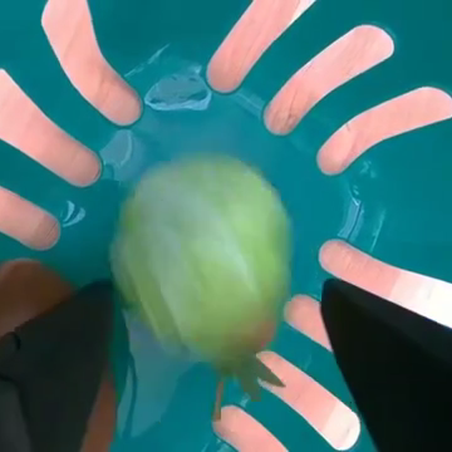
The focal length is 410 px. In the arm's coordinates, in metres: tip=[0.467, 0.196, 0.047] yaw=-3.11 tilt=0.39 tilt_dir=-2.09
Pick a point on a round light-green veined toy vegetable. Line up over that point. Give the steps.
Round light-green veined toy vegetable: pixel (201, 242)
Going straight down, the gripper lands at: (221, 300)
Gap right in the picture ≈ -0.007 m
Gap up in the picture ≈ 0.016 m
Picture right, in the arm's axes = (cos(yaw), sin(yaw)) = (cos(-3.11), sin(-3.11)) = (-1.000, -0.032)
Picture up, in the arm's axes = (-sin(yaw), cos(yaw)) = (0.032, -1.000)
Move = gap right * picture right + gap up * picture up = -0.007 * (-1.000, -0.032) + 0.016 * (0.032, -1.000) = (0.008, -0.016) m
New position = tip + move = (0.467, 0.196) + (0.008, -0.016) = (0.475, 0.180) m
Distance to move = sqrt(0.008^2 + (-0.016)^2) = 0.018 m
Lined up already (within 0.02 m)? 0.018 < 0.02, so yes
